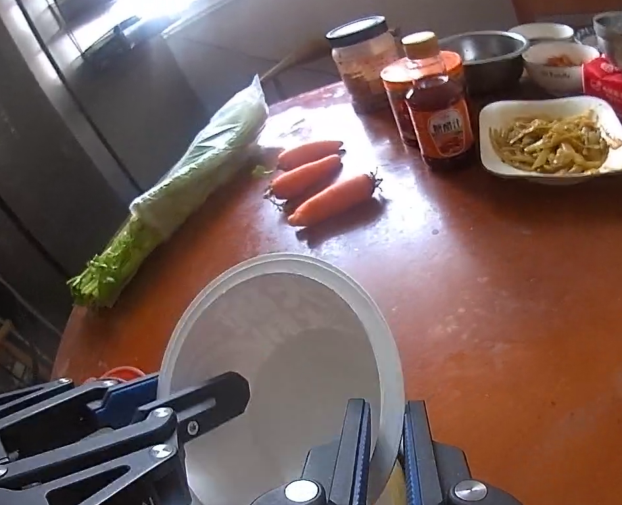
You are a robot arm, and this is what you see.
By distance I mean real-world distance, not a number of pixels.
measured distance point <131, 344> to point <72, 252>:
973 mm
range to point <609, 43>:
316 mm
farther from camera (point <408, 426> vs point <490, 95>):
point <490, 95>
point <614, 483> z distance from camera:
160 mm
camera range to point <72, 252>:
1216 mm
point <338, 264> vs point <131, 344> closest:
point <338, 264>
